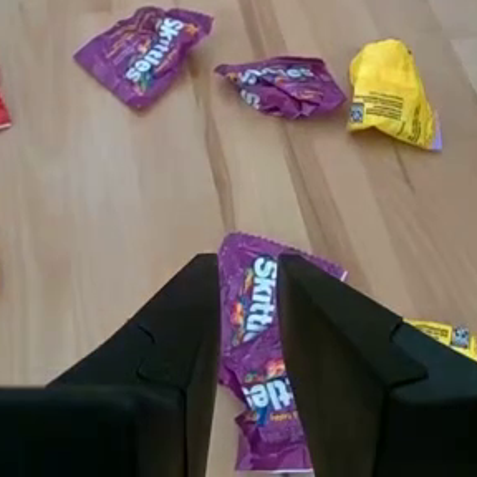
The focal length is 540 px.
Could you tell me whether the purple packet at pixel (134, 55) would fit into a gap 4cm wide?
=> No
